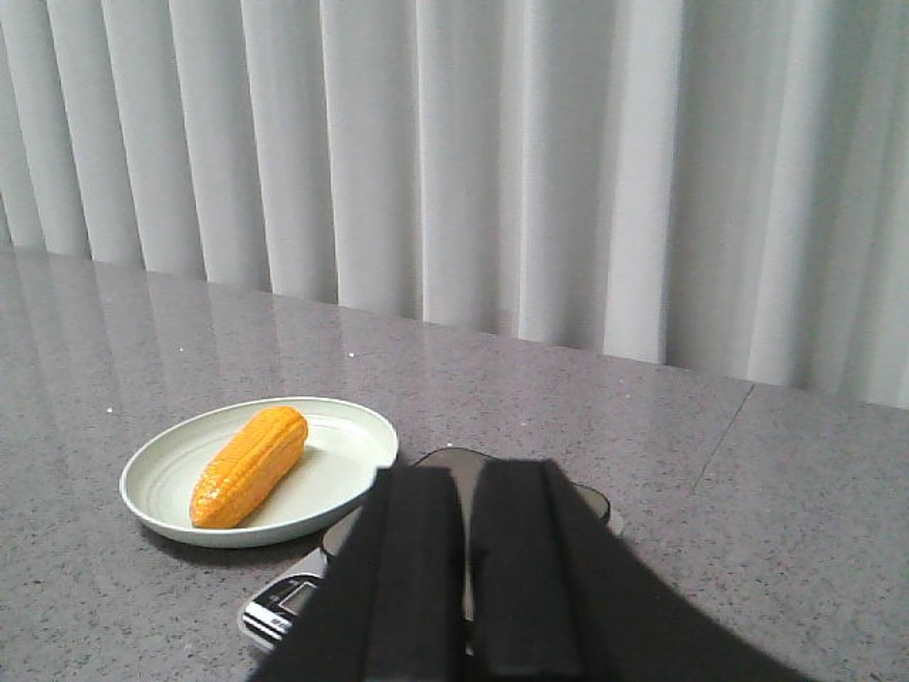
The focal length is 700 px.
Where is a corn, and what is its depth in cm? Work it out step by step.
Location: (245, 472)
Edge pixels: (224, 448), (271, 492)
Size in pixels = √((271 - 224)² + (492 - 448)²) = 64 px
True size ≈ 4.5 cm
Depth = focal length · true size / size in pixels = 700 · 4.5 / 64 = 49.2 cm
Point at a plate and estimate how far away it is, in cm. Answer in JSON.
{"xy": [351, 441], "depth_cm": 57.4}
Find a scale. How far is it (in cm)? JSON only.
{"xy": [266, 617], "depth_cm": 37.7}
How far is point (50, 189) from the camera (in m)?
1.22
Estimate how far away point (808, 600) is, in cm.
40.5
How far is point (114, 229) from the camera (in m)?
1.19
